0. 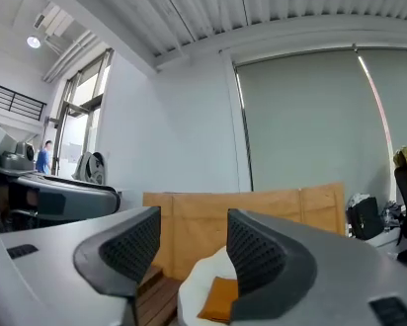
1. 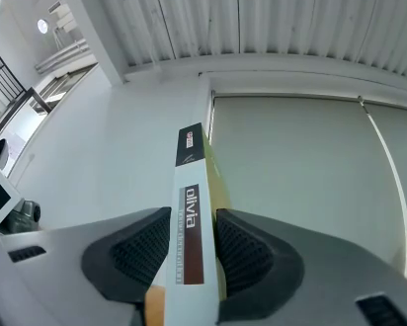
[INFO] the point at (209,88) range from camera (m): 1.3
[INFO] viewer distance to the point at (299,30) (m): 1.0
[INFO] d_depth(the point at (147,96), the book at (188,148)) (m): 1.2
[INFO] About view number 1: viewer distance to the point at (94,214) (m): 0.8
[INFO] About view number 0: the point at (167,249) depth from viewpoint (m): 1.5
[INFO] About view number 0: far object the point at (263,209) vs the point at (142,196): point at (142,196)
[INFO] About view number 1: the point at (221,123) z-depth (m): 1.3
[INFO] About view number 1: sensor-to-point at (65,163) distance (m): 1.1
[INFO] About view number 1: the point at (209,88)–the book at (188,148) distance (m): 1.4
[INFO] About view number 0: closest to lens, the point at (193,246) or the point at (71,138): point at (193,246)
